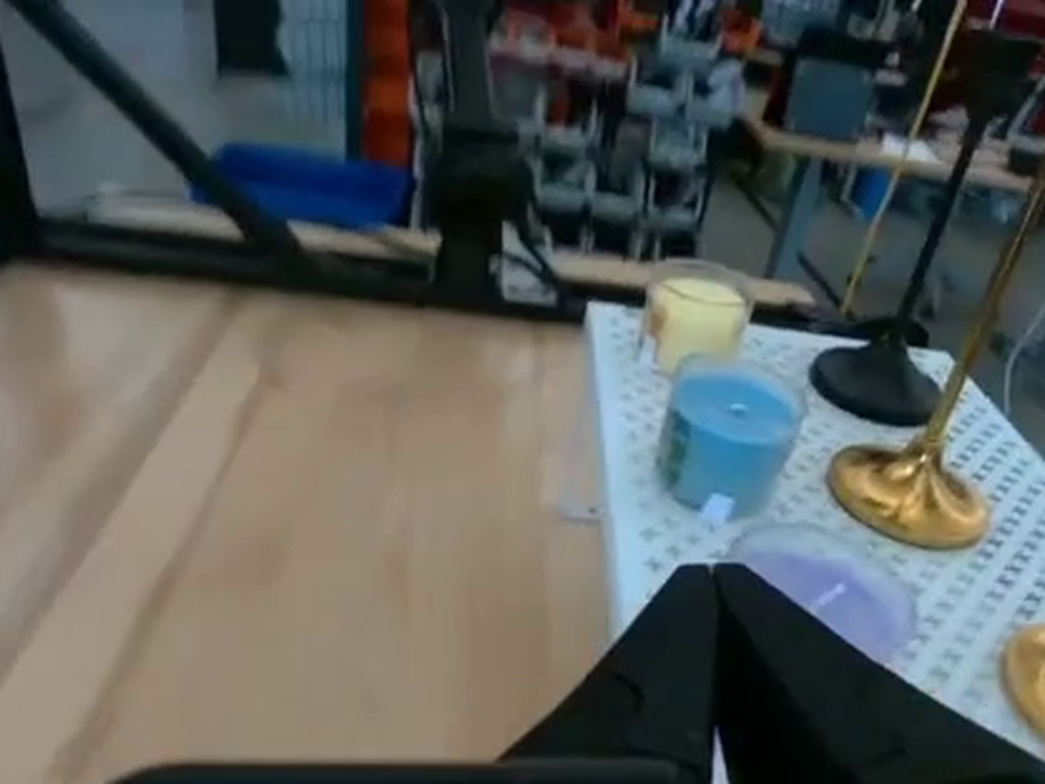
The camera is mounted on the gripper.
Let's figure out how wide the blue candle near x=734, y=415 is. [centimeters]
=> Around 4.4 centimeters
